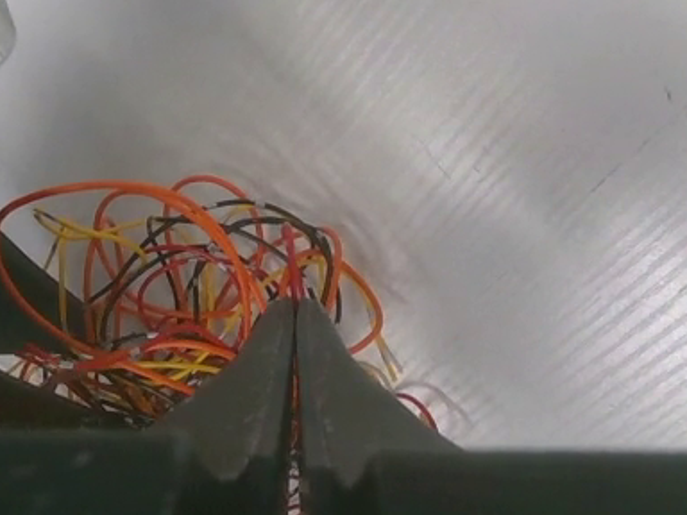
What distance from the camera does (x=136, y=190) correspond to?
0.22 m

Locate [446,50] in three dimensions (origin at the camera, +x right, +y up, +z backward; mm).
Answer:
(28, 57, -193)

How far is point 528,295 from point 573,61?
0.06 m

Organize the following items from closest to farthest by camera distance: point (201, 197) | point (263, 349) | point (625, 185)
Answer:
point (263, 349), point (625, 185), point (201, 197)

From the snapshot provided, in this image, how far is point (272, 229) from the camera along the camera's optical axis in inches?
8.07

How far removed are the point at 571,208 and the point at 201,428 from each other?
0.443 ft

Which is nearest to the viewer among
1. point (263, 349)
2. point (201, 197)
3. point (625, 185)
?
point (263, 349)

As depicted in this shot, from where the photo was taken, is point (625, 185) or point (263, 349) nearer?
point (263, 349)

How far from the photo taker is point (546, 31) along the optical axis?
186mm

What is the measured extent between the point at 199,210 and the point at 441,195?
7.0 cm

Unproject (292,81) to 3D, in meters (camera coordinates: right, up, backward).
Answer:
(-0.015, 0.052, -0.206)

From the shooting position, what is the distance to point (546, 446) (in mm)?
196

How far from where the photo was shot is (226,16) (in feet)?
0.69

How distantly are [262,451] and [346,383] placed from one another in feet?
0.08

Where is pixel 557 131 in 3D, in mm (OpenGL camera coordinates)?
(56, 33, -187)

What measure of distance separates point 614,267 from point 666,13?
0.07 meters

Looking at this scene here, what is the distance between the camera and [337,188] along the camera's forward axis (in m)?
0.20

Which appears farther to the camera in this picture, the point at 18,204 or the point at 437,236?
the point at 18,204

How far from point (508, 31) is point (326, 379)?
0.13 metres

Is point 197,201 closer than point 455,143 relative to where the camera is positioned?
No

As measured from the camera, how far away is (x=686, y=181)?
18.0 centimetres

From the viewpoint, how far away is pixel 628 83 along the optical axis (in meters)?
0.18

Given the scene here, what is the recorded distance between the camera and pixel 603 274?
188mm
